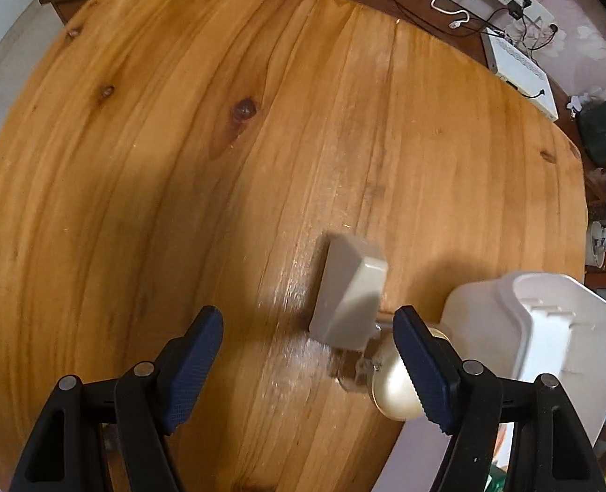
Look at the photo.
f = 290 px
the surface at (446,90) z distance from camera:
0.205 metres
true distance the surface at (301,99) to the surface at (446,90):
0.136 metres
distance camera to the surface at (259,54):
0.178 metres
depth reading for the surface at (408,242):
0.184 metres
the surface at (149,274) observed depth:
0.154 metres
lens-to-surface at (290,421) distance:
0.161 metres
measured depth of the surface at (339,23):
0.193 metres
